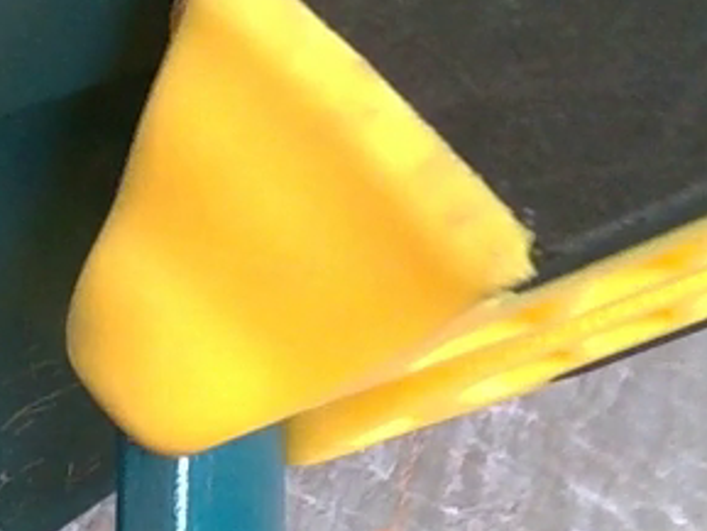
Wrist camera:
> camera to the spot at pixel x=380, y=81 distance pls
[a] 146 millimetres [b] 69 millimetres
[b]
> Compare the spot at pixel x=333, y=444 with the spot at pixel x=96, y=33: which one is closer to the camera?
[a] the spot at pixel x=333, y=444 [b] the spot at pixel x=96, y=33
[b]
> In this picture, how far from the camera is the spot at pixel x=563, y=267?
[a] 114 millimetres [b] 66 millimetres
[b]
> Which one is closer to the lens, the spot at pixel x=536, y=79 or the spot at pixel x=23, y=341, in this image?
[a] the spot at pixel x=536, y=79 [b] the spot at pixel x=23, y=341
[a]
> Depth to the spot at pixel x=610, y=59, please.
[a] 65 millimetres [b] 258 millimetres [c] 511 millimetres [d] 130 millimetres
[a]
